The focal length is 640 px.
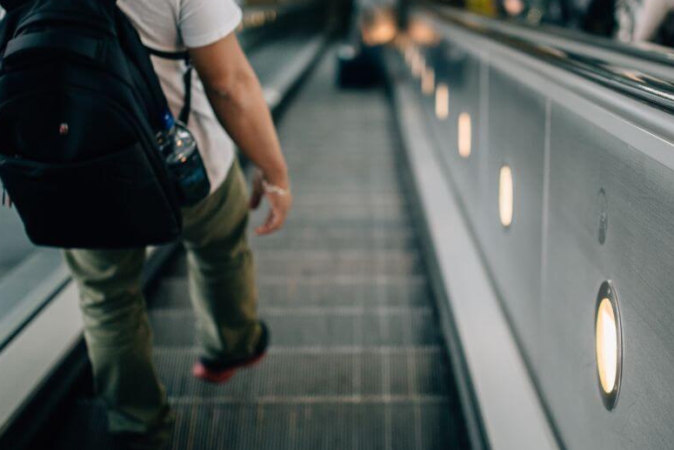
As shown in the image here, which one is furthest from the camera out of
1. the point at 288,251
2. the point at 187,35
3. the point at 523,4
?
the point at 523,4

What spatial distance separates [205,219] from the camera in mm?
2006

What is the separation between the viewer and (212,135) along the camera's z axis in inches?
74.6

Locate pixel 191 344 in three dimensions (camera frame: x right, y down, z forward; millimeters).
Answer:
(-644, 531, 2927)

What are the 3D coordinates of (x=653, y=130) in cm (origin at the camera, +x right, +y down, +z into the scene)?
(56, -16, 108)

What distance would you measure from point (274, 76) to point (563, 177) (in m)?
7.66

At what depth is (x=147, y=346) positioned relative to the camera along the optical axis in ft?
6.75

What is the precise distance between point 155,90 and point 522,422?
1.40 m

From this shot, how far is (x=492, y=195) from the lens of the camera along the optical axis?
278 cm

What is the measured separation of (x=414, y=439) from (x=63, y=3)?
5.72 feet

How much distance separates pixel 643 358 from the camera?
119 cm

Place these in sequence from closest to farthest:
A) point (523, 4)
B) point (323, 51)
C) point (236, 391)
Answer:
1. point (236, 391)
2. point (523, 4)
3. point (323, 51)

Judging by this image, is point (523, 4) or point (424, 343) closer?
point (424, 343)

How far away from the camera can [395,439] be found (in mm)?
2276

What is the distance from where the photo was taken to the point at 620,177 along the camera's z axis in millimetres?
1262

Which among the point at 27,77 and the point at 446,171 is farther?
the point at 446,171

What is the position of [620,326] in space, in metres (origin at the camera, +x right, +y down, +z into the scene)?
(0.60, 0.21, 1.30)

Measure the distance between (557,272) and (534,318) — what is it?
0.35 metres

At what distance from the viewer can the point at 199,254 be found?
7.07ft

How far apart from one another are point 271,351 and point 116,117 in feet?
5.28

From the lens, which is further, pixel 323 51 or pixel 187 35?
pixel 323 51

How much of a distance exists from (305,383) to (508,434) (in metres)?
0.96

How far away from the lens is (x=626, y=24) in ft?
13.0
